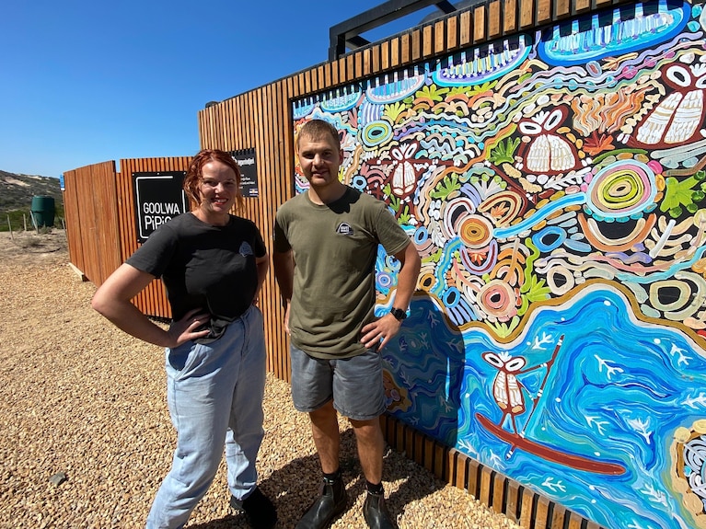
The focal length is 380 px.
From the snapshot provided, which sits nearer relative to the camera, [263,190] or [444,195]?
[444,195]

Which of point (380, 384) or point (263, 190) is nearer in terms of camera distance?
point (380, 384)

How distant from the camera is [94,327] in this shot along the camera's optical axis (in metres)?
6.12

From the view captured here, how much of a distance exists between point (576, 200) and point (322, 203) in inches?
51.6

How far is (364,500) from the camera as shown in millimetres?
2448

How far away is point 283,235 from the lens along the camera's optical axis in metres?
2.31

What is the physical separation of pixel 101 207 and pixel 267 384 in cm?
543

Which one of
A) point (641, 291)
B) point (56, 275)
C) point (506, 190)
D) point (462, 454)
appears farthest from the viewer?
point (56, 275)

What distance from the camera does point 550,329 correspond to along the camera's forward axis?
81.8 inches

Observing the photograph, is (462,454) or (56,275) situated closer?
(462,454)

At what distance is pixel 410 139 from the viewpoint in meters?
2.59

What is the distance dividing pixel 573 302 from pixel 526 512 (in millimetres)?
1305

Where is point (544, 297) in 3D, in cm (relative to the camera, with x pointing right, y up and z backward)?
(106, -18, -208)

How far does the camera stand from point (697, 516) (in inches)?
68.1

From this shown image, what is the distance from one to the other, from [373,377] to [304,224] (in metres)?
0.91

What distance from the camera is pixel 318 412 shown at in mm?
2250

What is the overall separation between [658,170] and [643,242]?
1.08ft

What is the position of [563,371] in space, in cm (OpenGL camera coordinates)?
(116, -59, -206)

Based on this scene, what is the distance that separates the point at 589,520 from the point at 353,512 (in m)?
1.34

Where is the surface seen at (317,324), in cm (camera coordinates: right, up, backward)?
(-19, -33, -209)

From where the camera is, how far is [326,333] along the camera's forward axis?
207 cm

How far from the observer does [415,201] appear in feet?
8.58

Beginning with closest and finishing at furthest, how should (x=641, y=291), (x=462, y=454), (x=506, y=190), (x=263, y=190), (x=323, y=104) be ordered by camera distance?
(x=641, y=291)
(x=506, y=190)
(x=462, y=454)
(x=323, y=104)
(x=263, y=190)
